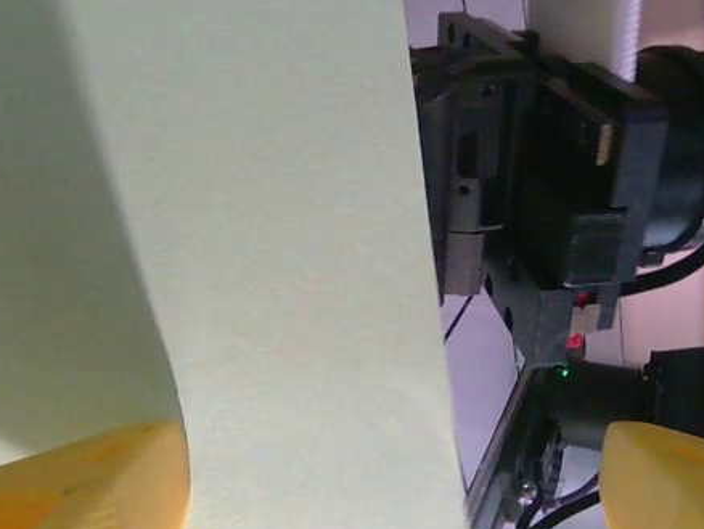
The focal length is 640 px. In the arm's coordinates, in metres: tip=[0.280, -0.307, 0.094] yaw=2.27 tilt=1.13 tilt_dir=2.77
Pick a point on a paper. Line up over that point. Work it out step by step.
Paper: at (193, 153)
Spot straight below the gripper: (353, 444)
Offset right in the image ≈ -0.019 m
Offset up in the image ≈ 0.042 m
Image right, in the arm's axes = (cos(yaw), sin(yaw)) = (cos(2.27), sin(2.27)) = (-0.644, 0.765)
Image up, in the arm's axes = (-sin(yaw), cos(yaw)) = (-0.765, -0.644)
Move = offset right · image right + offset up · image up = -0.019 · (-0.644, 0.765) + 0.042 · (-0.765, -0.644) = (-0.020, -0.042) m
Goal = tip + move = (0.280, -0.307) + (-0.020, -0.042) = (0.260, -0.349) m
Distance to move = √((-0.020)² + (-0.042)²) = 0.047 m
Lined up before the move (within 0.02 m)? 0.047 ≥ 0.02, so no
